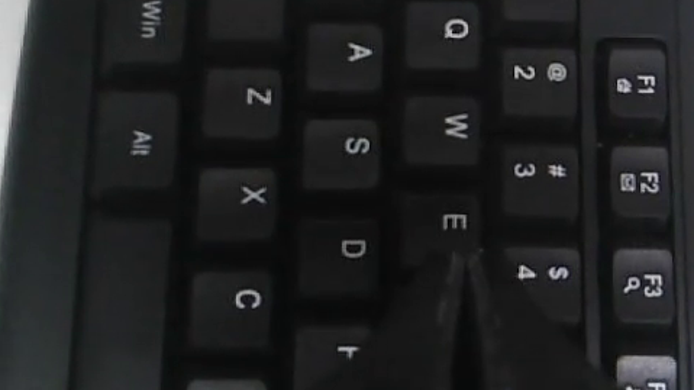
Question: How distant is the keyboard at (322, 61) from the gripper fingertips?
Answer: 5.9 centimeters

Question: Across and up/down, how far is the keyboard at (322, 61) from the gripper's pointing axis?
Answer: 2.7 centimeters to the left / 4.0 centimeters up

